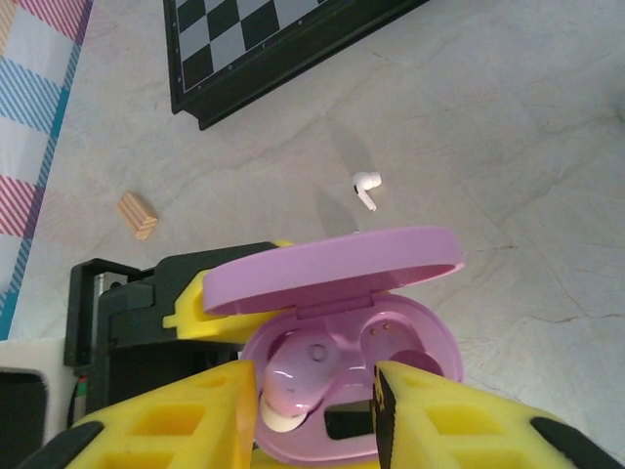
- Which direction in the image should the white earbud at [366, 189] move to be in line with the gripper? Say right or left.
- left
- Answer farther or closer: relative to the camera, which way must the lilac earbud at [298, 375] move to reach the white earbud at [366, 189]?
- farther
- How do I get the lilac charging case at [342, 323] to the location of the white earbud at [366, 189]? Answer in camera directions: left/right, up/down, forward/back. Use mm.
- 38 mm to the right, then 61 mm up, then 205 mm forward
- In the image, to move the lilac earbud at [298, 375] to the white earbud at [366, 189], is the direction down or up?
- up
